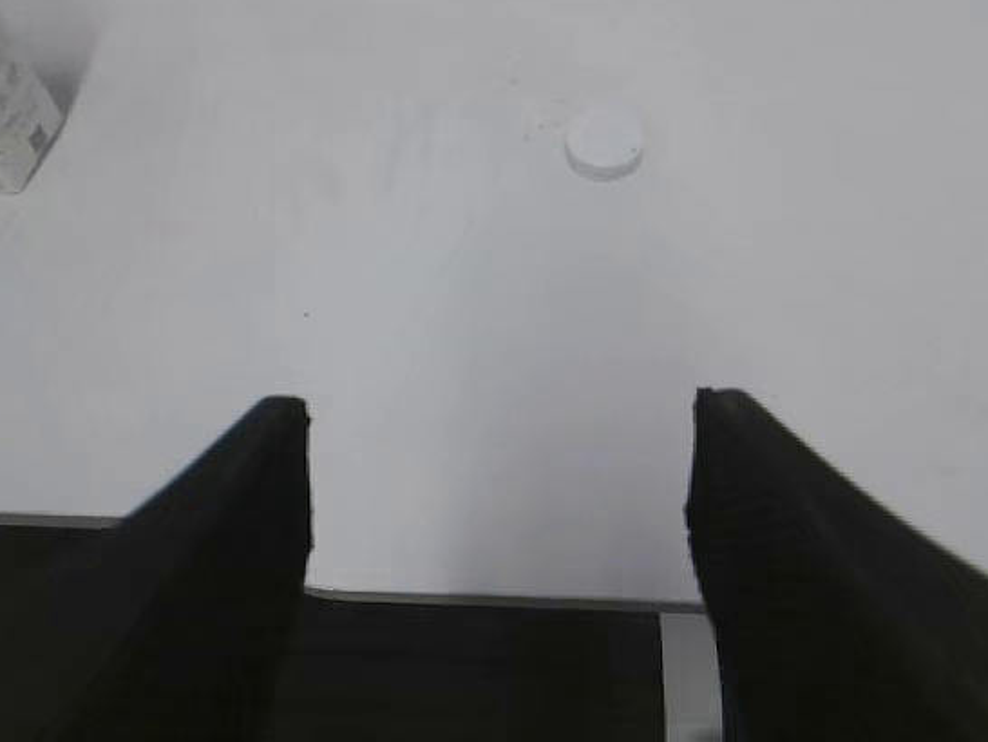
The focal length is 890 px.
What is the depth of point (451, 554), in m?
0.34
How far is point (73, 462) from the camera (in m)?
0.36
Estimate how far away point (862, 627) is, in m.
0.07
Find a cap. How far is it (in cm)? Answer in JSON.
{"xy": [607, 143], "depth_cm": 45.1}
